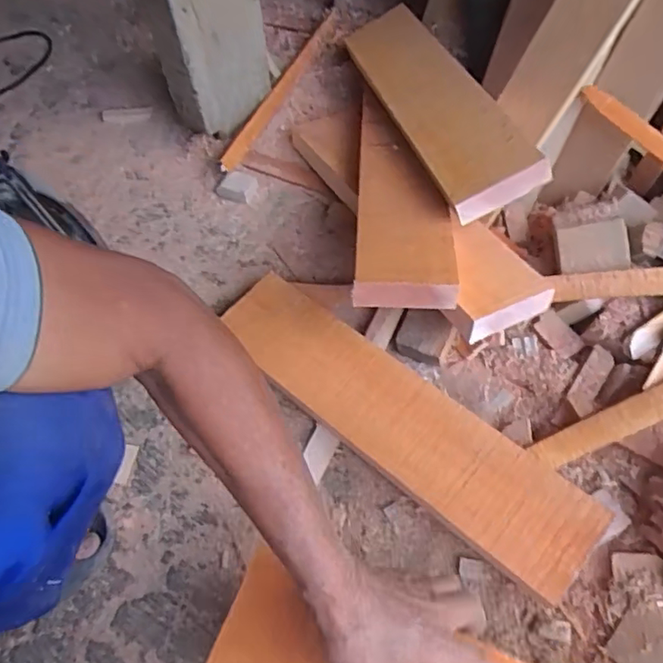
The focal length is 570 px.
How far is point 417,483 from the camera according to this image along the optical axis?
23.55 inches

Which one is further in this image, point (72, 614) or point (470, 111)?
point (470, 111)

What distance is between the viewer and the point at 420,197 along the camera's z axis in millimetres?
718

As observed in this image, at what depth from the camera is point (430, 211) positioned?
2.269ft

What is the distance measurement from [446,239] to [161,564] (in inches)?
18.46

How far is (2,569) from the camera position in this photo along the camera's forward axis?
311 millimetres

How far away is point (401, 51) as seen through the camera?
2.791ft

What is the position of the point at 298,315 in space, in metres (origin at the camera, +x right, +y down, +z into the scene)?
(-0.040, -0.020, 0.707)

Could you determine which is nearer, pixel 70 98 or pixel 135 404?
pixel 135 404

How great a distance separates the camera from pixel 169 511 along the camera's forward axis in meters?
0.631

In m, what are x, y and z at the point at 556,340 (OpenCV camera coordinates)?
(0.272, 0.011, 0.702)

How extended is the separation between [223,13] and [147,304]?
25.09 inches

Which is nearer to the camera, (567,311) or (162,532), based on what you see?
(162,532)

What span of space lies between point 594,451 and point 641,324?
15.6cm

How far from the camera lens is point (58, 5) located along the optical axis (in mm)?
1120

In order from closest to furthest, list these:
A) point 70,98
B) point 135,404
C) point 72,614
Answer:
point 72,614
point 135,404
point 70,98

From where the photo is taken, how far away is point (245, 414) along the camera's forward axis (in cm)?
36.2

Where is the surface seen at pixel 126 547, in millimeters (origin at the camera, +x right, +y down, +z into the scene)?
(-220, 232, 610)

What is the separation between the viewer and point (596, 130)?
75.3cm

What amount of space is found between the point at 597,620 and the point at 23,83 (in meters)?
1.156

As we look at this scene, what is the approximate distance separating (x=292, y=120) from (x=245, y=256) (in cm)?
27.9

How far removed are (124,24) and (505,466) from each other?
99.5 cm

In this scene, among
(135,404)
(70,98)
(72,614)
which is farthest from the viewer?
(70,98)
